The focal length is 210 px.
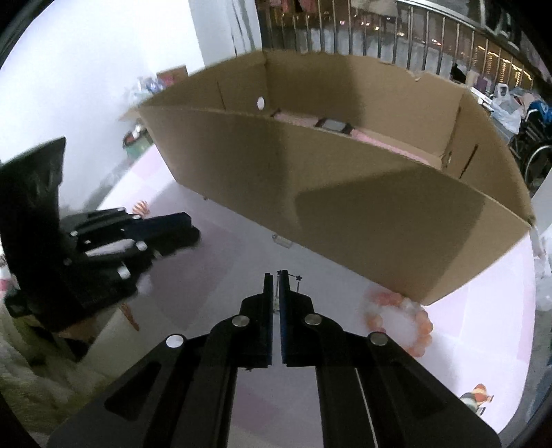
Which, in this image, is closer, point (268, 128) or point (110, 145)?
point (268, 128)

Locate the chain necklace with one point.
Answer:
[297, 277]

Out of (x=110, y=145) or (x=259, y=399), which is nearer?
(x=259, y=399)

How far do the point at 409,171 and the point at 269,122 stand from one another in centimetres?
6.1

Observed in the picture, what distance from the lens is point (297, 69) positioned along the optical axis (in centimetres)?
23.8

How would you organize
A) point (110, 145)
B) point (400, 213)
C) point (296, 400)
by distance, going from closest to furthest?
1. point (400, 213)
2. point (296, 400)
3. point (110, 145)

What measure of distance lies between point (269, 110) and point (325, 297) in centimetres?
30.1

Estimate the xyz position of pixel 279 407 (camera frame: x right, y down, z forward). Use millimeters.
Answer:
(5, 122, 106)

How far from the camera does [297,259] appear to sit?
16.9 cm

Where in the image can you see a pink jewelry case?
(360, 135)

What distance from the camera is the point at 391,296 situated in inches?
5.32

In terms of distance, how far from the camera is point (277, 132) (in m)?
0.088

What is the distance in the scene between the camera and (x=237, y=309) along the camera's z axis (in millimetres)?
151

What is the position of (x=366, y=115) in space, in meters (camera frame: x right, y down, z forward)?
(0.126, -0.152, 0.236)

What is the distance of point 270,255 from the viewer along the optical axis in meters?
0.174

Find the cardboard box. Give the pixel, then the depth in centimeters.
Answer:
[380, 220], 9.4 centimeters

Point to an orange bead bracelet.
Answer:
[397,321]

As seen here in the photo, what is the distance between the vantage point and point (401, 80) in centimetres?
17.1

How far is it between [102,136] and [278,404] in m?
1.618

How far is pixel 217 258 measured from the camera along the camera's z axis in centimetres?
17.7

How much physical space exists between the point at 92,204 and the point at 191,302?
1485 mm
